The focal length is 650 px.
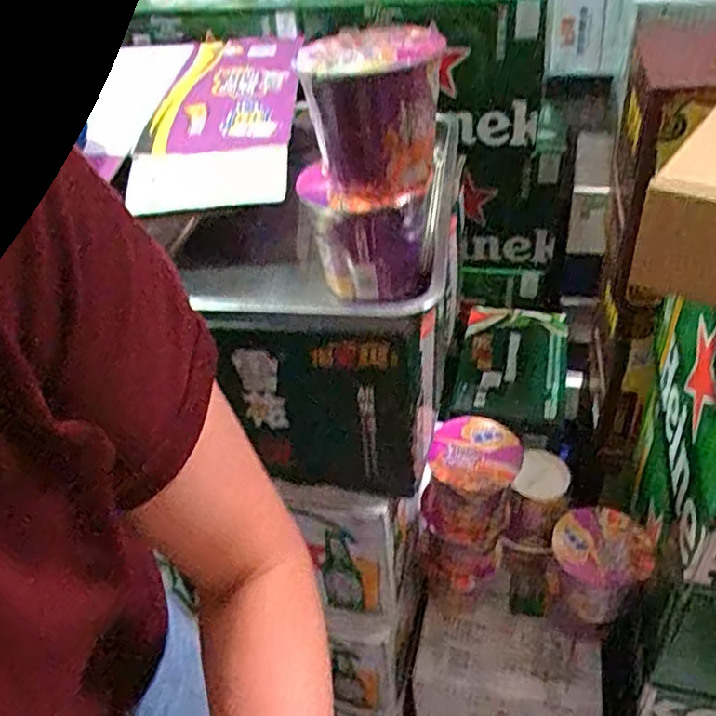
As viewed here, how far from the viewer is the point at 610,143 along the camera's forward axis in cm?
102.6

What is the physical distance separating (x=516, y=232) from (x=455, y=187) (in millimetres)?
517

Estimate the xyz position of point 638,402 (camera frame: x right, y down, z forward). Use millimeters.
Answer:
(449, 71, 1043)

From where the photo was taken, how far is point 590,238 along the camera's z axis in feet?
3.67

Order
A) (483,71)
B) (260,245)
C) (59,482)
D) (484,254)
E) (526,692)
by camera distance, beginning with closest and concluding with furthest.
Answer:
(59,482)
(260,245)
(526,692)
(483,71)
(484,254)

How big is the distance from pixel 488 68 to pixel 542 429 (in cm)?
57.7

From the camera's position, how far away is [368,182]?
1.582 feet

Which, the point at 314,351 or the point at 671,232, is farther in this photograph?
the point at 314,351

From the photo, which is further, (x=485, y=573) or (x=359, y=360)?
(x=485, y=573)

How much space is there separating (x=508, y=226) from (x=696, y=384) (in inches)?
24.52

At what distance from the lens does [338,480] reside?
64.1 centimetres

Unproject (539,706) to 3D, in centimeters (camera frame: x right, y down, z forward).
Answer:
(22.8, 43.6, 81.5)

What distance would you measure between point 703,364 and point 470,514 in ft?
1.01

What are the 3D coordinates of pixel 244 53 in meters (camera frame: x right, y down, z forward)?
(-0.164, -0.439, 0.939)

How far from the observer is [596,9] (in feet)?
3.88

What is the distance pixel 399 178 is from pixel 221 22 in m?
0.75

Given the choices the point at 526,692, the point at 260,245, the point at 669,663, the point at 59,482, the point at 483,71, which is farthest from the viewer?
the point at 483,71

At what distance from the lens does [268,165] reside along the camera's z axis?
0.61 meters

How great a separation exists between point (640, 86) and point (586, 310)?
40.9 cm

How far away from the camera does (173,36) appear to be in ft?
3.59

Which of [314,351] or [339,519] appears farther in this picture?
[339,519]

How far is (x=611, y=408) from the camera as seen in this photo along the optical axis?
1.22 meters

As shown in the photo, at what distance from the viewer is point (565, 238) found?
3.784 feet
